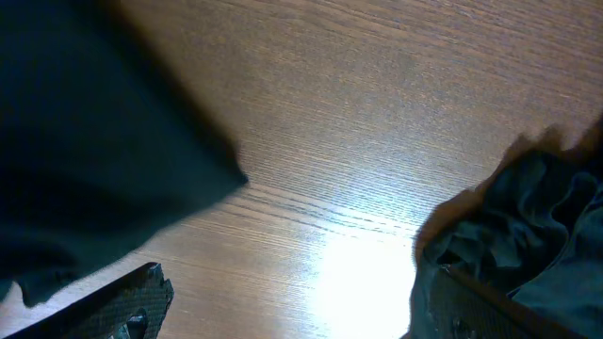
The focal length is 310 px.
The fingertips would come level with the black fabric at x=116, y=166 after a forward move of 162 millimeters.
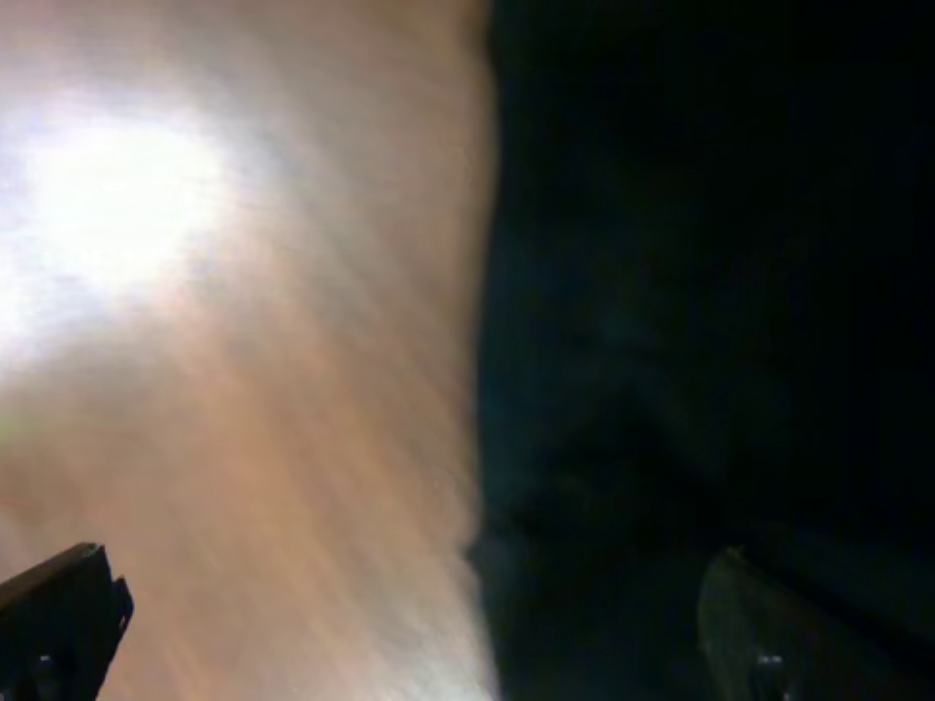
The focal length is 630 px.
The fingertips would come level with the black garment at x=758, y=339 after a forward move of 101 millimeters.
